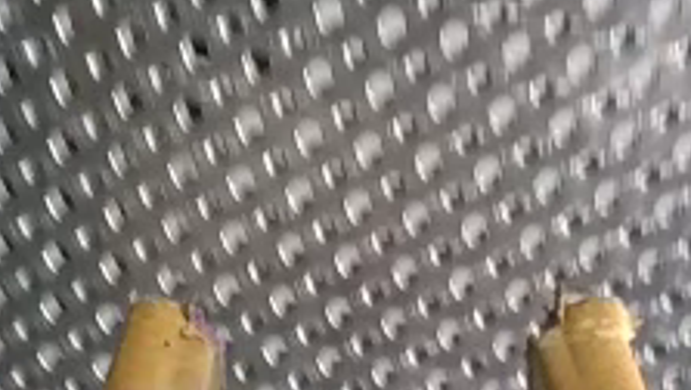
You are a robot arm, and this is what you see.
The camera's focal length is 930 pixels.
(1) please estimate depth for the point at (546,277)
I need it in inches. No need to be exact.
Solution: about 12 inches
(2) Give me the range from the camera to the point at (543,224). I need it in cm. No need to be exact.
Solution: about 31 centimetres
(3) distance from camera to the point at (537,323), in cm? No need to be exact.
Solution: about 32 centimetres
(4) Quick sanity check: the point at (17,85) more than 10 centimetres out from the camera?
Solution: yes
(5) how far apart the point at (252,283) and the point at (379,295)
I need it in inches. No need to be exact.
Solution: about 2 inches
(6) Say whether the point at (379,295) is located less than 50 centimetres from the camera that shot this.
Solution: yes
